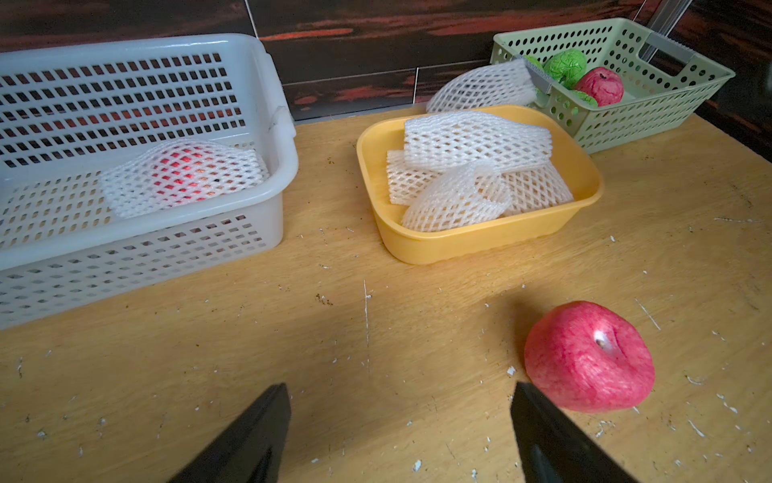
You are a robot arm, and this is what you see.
1. Please find the distance between the shallow yellow plastic tray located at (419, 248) and the gripper's fingertips. (in inches) Answer in JSON.
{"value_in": 6}
2. How far is the red apple located at (588, 358) laterally from where the fingertips are? (in inches) Answer in JSON. Positive means right.
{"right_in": 5}
3. In the image from the wrist camera, what shift lines the gripper up on the white basket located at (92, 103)? (in inches) Answer in JSON. Use signs: + is right and up.
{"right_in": -13, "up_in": 3}
4. How far does the TCP still need to travel forward to reach the level of the white basket? (in inches) Answer in JSON.
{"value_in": 10}
5. What distance is the red apple located at (588, 358) from the camera at? (in inches) Answer in JSON.
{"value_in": 7}
